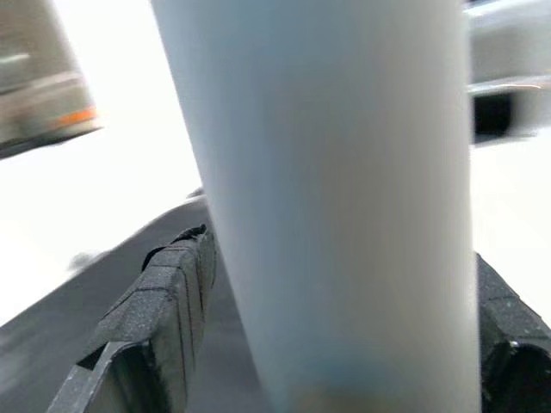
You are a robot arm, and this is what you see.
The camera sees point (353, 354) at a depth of 0.054 m.
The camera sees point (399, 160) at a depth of 0.045 m.
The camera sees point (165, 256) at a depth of 0.078 m.
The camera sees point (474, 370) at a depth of 0.061 m.
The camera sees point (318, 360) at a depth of 0.056 m.
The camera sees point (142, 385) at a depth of 0.061 m.
